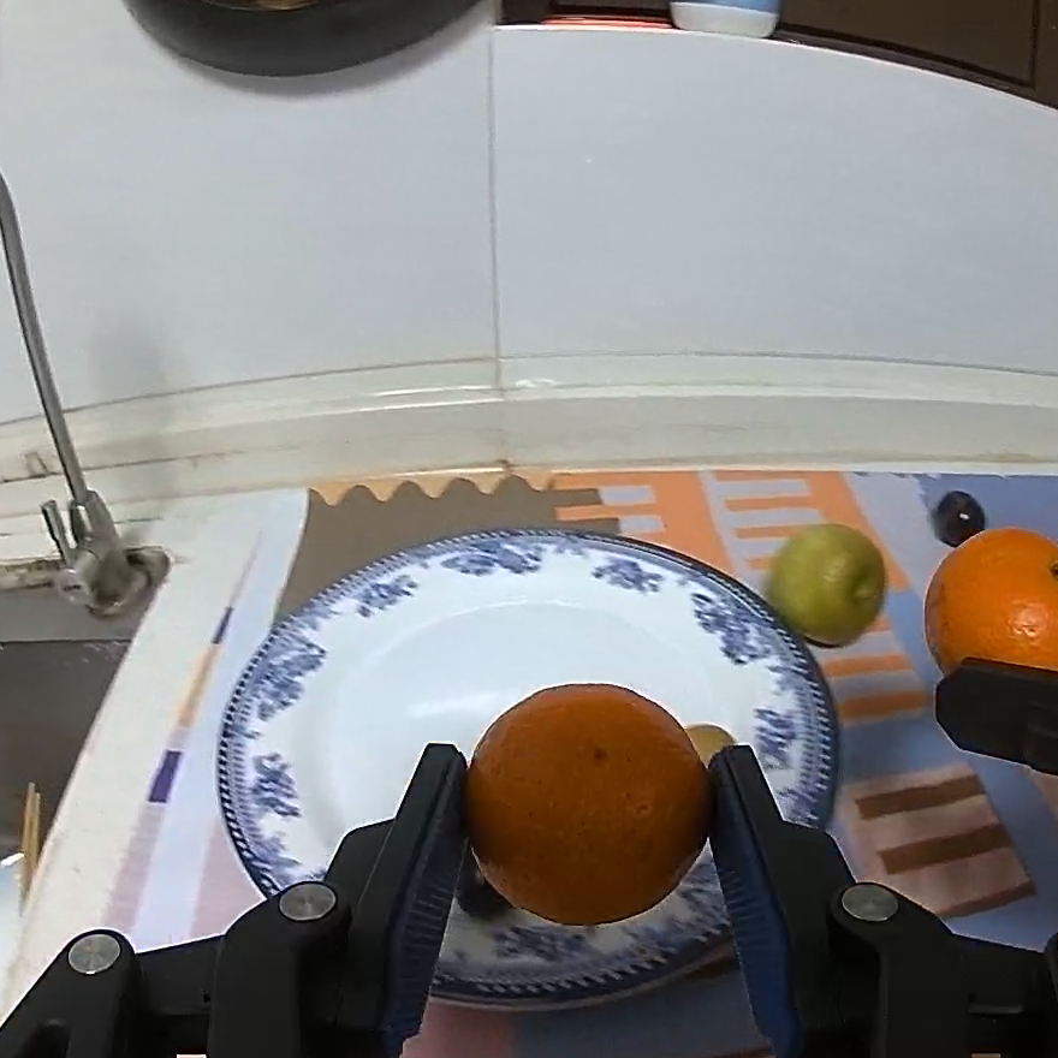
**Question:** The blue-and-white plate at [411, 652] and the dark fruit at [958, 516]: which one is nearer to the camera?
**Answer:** the blue-and-white plate

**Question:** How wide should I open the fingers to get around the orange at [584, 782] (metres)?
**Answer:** ~0.038 meters

